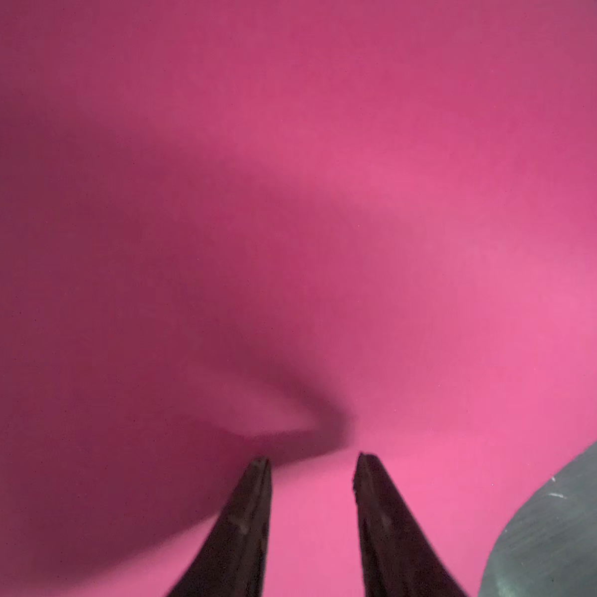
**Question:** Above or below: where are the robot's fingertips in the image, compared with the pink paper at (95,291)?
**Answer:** below

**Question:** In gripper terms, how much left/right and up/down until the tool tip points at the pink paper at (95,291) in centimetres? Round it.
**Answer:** left 4 centimetres; up 6 centimetres

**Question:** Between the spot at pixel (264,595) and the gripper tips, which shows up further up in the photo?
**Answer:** the gripper tips

